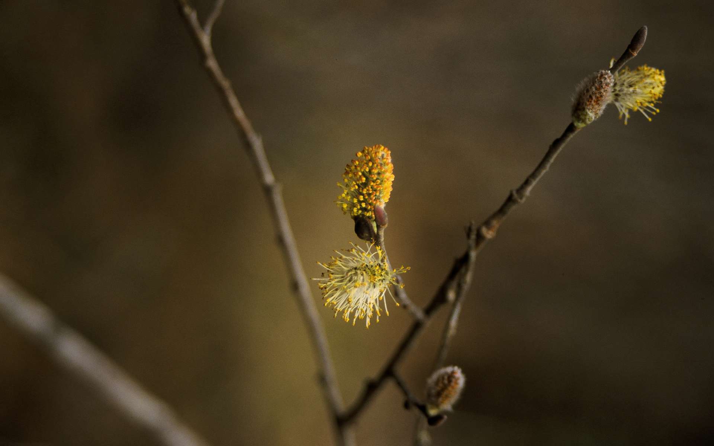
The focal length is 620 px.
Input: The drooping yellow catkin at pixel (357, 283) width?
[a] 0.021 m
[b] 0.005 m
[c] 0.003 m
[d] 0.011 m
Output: [a]
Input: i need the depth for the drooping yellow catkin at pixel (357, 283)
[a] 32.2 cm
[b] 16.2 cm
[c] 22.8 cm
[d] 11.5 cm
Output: [b]
